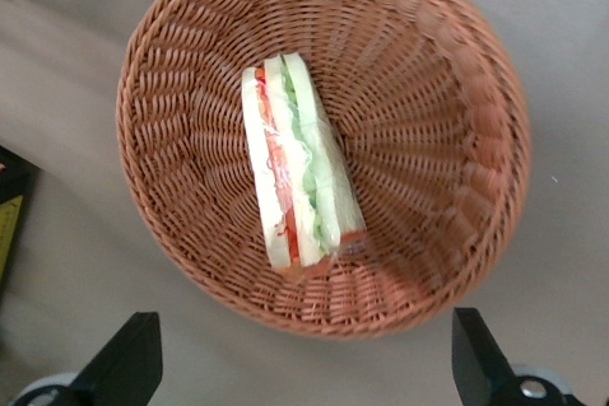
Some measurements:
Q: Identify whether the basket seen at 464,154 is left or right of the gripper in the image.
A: In the photo, the basket seen at 464,154 is found to the right of the gripper.
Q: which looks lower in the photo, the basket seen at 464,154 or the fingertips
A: In the photo, the fingertips appear lower than the basket seen at 464,154.
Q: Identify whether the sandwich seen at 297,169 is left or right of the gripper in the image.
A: In the photo, the sandwich seen at 297,169 is found to the left of the gripper.
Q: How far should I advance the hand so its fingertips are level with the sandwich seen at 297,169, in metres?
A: The forward distance from the fingertips along the tool axis to the sandwich seen at 297,169 is 0.142 metres.
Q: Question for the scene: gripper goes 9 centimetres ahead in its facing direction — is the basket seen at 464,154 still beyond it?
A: Yes
